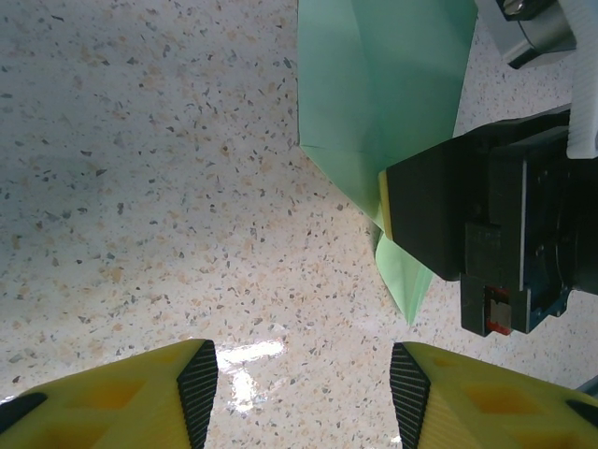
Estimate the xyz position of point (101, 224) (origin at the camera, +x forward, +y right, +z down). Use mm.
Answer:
(130, -71, 0)

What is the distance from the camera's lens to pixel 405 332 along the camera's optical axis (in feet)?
0.744

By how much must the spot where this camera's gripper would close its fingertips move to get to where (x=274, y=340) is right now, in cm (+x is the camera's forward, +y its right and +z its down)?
(8.1, -1.3, 2.1)

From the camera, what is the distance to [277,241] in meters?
0.171

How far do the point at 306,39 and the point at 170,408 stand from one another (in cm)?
16.4

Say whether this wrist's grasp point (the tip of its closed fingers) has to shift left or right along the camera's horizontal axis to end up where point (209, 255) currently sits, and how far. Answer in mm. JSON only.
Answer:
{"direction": "left", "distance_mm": 39}

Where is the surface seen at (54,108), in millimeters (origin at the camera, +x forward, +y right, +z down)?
(120, -82, -38)

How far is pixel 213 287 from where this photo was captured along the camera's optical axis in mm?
155

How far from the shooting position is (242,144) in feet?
0.518

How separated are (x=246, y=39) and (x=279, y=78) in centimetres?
2.1

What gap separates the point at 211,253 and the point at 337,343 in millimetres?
89

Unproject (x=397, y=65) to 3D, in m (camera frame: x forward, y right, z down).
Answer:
(0.201, 0.055, -0.088)

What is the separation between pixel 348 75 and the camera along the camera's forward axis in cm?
18.7

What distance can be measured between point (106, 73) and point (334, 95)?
0.339 feet

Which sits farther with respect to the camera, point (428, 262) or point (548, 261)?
point (428, 262)

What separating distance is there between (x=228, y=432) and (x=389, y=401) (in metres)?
0.107

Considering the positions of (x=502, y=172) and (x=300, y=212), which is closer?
(x=502, y=172)

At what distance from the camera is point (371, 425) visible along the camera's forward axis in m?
0.216

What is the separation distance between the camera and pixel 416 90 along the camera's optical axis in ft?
0.687

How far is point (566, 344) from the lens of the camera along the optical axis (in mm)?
368

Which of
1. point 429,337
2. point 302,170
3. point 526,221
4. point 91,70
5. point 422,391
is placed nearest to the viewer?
point 422,391

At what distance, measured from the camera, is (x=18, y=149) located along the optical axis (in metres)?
0.116

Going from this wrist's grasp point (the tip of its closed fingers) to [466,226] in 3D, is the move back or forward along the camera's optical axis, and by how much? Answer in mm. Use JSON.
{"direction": "forward", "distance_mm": 24}

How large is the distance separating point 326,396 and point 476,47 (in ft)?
0.802

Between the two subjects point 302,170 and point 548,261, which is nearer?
point 548,261

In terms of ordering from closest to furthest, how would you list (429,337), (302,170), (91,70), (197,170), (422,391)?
1. (422,391)
2. (91,70)
3. (197,170)
4. (302,170)
5. (429,337)

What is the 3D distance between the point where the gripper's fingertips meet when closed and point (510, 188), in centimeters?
7.2
